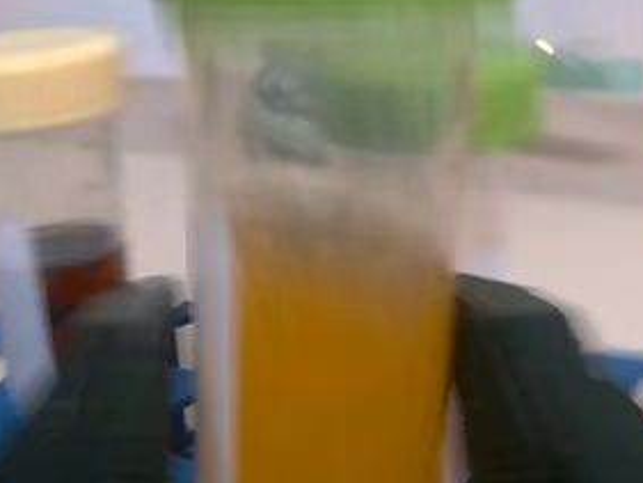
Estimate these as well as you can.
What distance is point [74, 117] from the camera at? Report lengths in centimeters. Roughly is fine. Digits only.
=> 15
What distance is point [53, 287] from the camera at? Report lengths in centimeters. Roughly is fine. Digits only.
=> 16
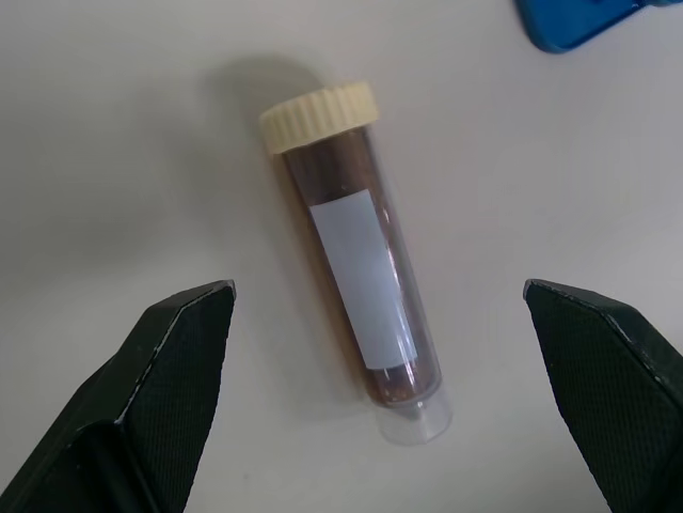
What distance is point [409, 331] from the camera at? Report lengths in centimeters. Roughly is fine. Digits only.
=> 14
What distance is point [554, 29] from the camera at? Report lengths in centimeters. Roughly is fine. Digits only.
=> 16
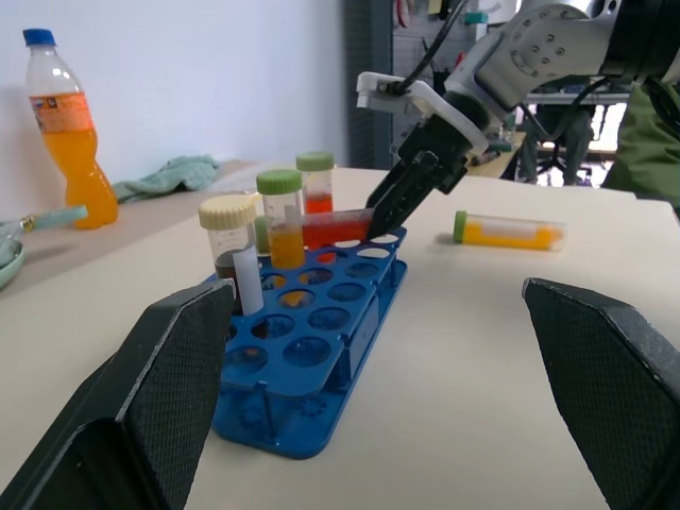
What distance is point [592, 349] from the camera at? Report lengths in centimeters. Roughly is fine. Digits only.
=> 8
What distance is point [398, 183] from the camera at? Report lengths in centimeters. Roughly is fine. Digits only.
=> 35
